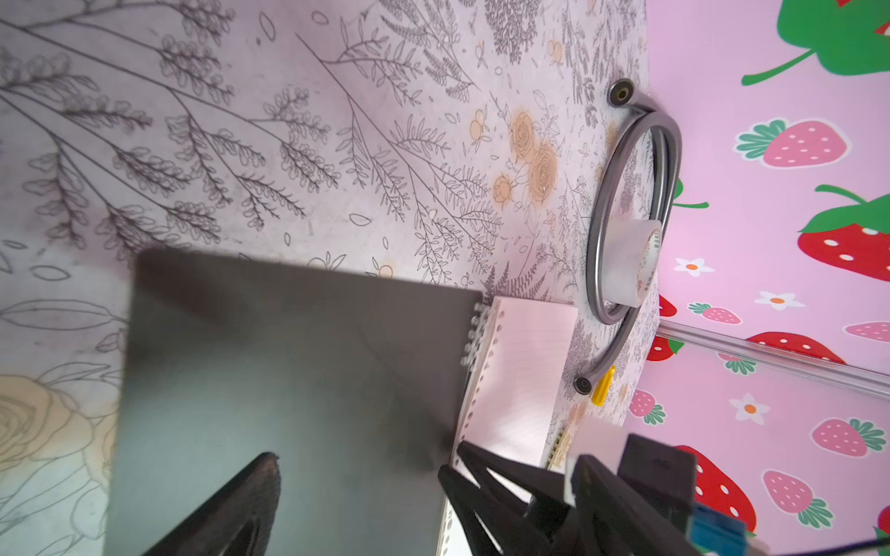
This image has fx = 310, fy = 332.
how far is the coiled grey hose located at [596, 225] off the gripper centerline, left or right?
Options: left by 17.4cm | right by 17.4cm
Answer:
right by 17.4cm
In which lateral direction, left or right, does the tape roll located at [626, 262] sit relative to the gripper?
Options: right | left
Answer:
right
What is the projected distance from the fingertips to the tape roll located at [626, 262] along the approach direction?
Options: 14.8cm | 26.4cm | 47.0cm | 8.3cm
Answer:
26.4cm
Tell me whether the jaws would still fall short of the coiled grey hose located at [596, 225] once pushed 50cm along their axis.
Options: Yes | No
Answer:
No
